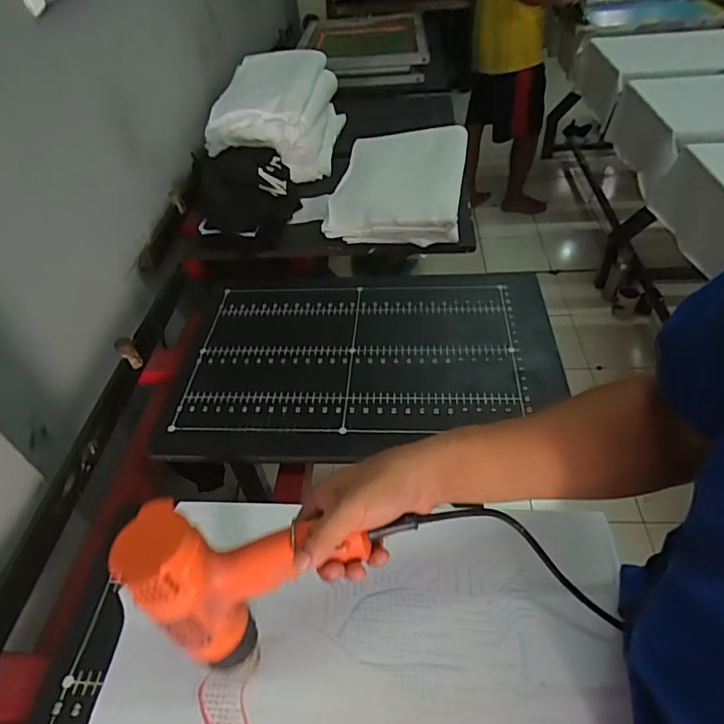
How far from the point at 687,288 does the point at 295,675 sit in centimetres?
252.3

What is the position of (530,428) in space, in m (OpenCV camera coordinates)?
(0.133, 0.053, 0.404)

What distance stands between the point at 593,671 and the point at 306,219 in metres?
0.974

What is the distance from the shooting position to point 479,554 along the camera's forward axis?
1.895 ft

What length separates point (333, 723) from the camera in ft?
1.562

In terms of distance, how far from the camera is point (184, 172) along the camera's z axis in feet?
4.187

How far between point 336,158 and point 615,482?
1.166 meters

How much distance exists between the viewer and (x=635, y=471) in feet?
1.327

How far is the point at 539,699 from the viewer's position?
47.7cm

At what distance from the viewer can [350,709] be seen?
0.483 meters

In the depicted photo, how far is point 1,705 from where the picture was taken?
20.95 inches

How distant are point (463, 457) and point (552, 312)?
205.4cm

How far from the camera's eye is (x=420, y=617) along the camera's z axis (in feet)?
1.760

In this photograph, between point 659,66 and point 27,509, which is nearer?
point 27,509

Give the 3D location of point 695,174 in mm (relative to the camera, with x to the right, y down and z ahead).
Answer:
(862, -486, 1319)

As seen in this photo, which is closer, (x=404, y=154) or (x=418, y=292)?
(x=418, y=292)

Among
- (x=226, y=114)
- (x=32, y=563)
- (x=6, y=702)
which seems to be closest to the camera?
(x=6, y=702)

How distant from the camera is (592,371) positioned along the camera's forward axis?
197.5 cm

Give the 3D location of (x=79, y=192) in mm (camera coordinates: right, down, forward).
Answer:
(-538, -323, 971)

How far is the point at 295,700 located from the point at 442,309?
2.044 feet

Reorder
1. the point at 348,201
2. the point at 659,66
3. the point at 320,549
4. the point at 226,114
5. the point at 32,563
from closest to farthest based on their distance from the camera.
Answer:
1. the point at 320,549
2. the point at 32,563
3. the point at 348,201
4. the point at 226,114
5. the point at 659,66

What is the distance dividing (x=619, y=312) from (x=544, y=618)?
1.941m

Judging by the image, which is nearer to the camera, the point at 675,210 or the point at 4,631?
the point at 4,631
